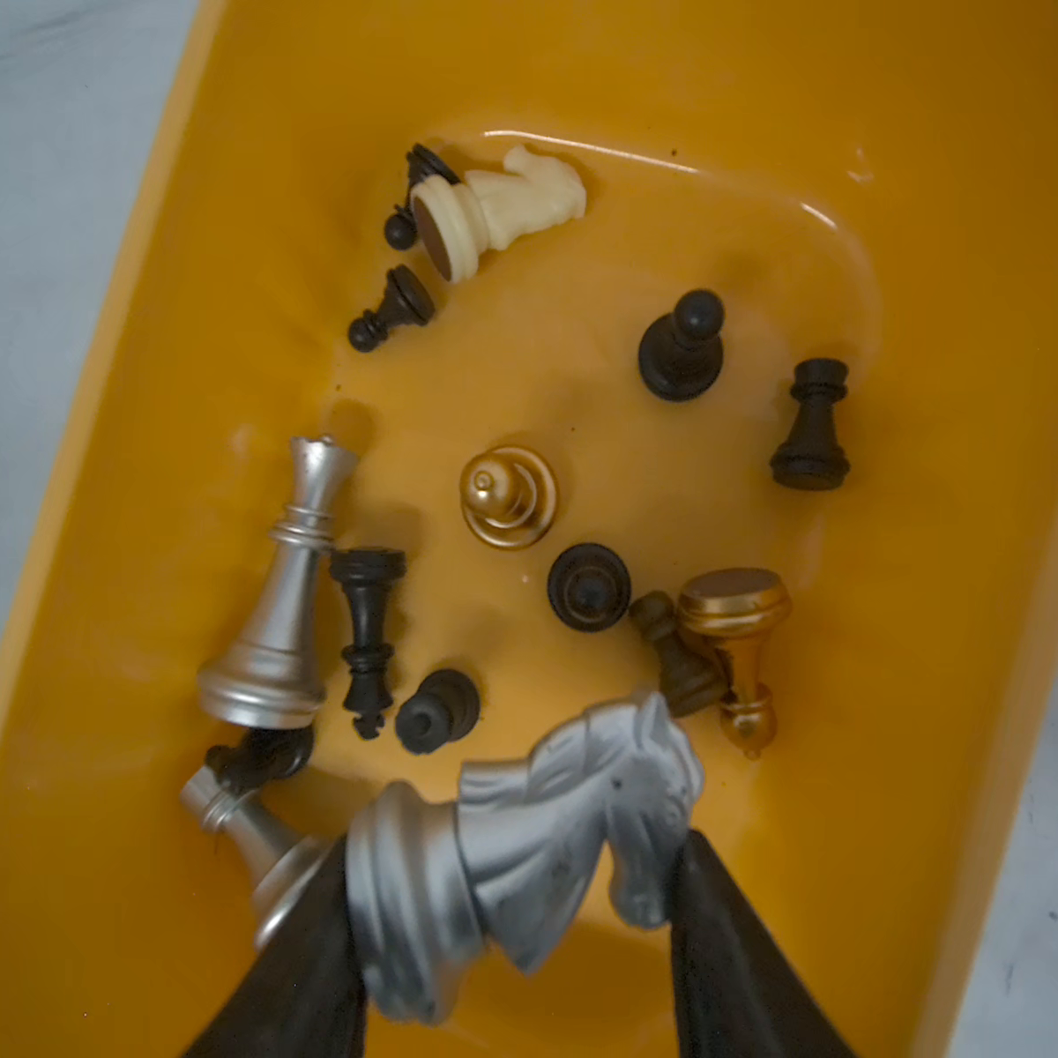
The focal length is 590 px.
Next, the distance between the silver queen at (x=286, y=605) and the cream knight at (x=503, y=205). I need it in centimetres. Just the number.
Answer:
11
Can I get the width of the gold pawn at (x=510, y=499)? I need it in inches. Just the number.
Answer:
1
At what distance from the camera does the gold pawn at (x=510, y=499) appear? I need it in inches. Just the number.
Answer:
6
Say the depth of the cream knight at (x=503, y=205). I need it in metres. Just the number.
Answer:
0.15
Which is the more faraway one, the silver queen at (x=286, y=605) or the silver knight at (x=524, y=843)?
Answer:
silver queen
